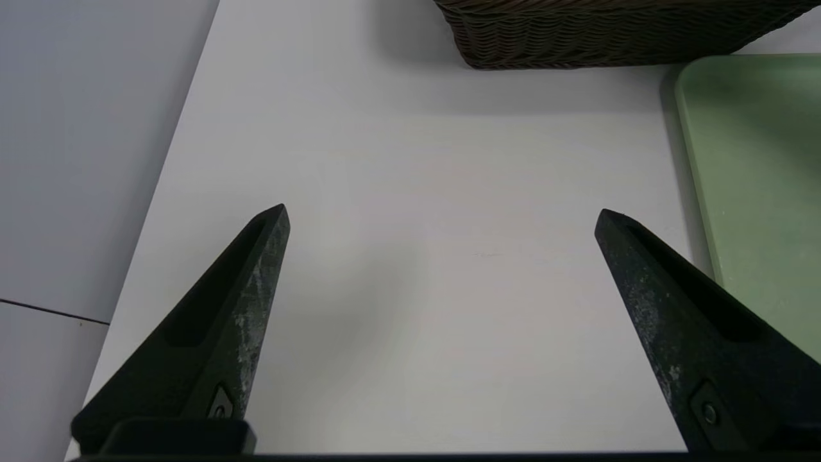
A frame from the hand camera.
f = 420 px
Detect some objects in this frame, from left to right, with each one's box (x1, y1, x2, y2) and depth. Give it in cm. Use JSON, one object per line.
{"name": "brown wicker basket", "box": [434, 0, 821, 69], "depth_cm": 30.8}
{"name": "green plastic tray", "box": [676, 55, 821, 362], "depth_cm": 31.8}

